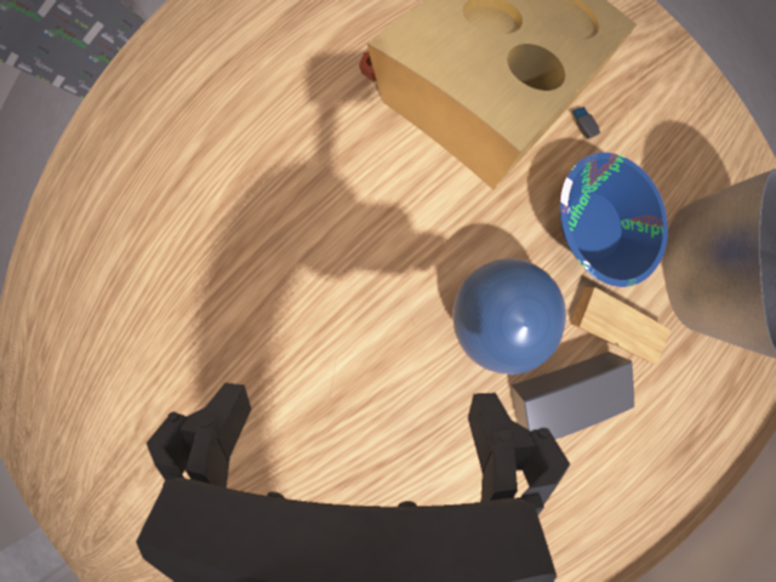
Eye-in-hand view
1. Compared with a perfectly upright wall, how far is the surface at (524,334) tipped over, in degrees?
roughly 81°
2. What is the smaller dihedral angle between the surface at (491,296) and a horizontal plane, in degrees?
roughly 39°
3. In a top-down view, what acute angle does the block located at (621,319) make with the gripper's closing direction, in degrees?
roughly 21°
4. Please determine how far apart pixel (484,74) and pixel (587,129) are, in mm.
roughly 122 mm
